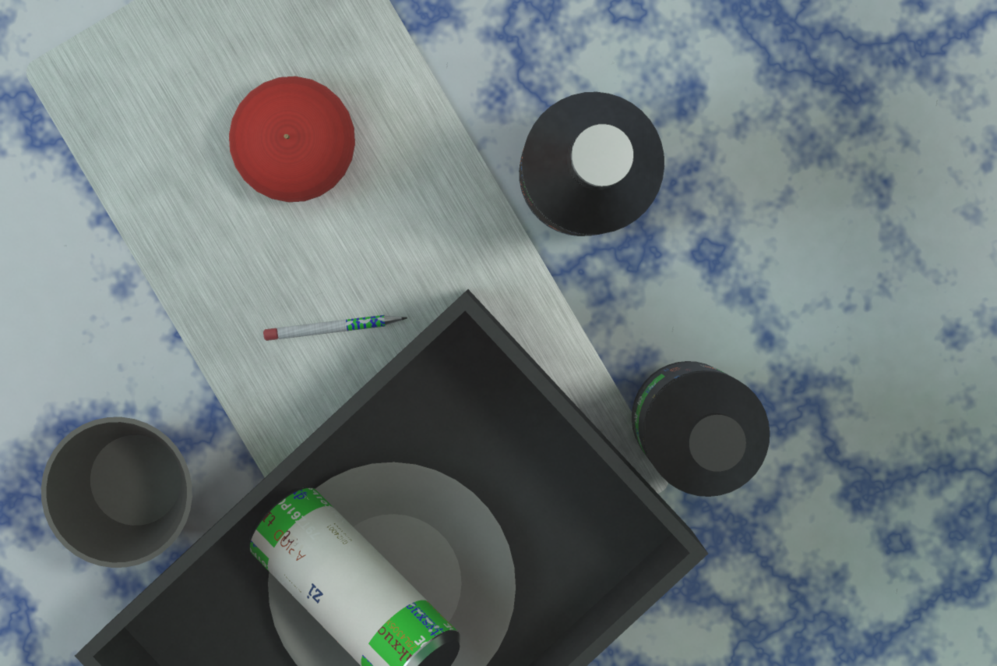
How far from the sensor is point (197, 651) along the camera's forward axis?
1.548 metres

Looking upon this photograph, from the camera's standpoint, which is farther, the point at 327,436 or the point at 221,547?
the point at 221,547

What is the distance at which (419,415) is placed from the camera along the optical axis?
154.3 cm

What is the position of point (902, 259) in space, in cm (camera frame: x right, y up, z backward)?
(24.5, 4.5, -154.6)

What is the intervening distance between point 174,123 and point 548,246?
0.238 metres

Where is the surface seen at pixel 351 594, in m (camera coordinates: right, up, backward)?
(-0.084, -0.149, -1.452)

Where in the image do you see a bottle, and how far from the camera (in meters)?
(700,428), 1.342 meters

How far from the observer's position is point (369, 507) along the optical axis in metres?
1.537

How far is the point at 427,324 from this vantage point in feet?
5.067

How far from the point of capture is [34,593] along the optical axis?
5.092ft

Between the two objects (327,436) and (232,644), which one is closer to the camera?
(327,436)

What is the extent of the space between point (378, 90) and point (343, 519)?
0.856 ft

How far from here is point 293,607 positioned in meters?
1.533

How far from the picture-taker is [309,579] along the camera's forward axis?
4.801 ft

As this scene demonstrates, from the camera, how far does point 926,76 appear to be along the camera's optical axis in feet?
5.062

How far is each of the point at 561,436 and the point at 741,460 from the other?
19.1 centimetres

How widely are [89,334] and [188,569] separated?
0.155 meters
